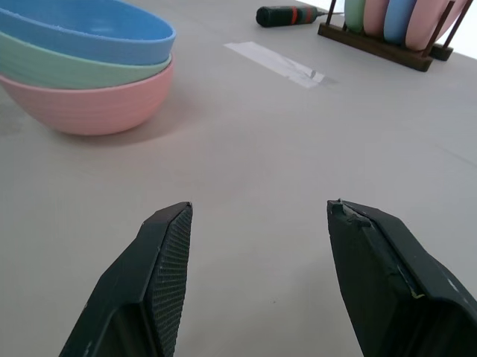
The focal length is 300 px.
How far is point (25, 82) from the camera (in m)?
0.19
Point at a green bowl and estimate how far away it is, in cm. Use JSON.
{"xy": [75, 67], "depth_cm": 18.2}
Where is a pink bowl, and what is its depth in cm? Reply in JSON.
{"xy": [89, 103], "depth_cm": 19.9}
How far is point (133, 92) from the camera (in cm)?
20.8
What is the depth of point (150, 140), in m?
0.25
